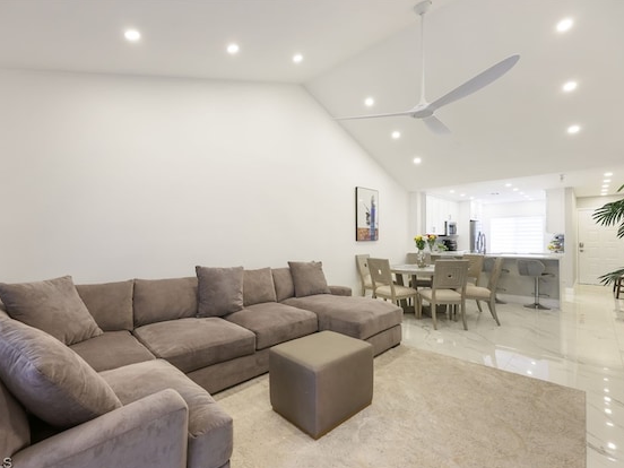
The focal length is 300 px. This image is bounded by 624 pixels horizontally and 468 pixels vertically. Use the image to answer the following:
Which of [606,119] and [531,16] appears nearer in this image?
[531,16]

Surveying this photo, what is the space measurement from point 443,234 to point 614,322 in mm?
4074

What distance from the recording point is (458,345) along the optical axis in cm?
365

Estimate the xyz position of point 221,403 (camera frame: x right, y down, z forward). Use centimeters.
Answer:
(-73, 134, 236)

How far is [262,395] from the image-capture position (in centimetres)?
247

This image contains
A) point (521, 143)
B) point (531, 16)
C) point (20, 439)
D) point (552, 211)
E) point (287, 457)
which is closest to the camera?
point (20, 439)

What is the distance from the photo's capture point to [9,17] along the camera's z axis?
197 cm

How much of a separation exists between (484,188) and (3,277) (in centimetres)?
813

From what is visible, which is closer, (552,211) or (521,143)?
(521,143)

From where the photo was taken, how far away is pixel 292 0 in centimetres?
254

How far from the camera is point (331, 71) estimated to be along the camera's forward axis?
4347 mm

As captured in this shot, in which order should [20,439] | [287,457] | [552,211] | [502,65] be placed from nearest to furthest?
[20,439], [287,457], [502,65], [552,211]

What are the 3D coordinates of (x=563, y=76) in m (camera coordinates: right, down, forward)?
(2.87, -1.81, 3.66)

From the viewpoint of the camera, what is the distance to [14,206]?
253 centimetres

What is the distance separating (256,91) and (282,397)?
3.78m

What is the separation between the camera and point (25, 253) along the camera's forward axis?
8.42 ft

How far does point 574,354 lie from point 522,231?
702cm

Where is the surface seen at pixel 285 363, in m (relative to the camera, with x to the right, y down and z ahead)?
(-0.19, 0.91, 2.11)

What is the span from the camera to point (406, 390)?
257 centimetres

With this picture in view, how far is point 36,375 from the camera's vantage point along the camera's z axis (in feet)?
3.25

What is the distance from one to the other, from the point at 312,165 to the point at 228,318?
280cm

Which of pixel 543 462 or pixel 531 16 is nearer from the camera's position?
pixel 543 462

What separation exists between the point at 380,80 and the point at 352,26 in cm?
127
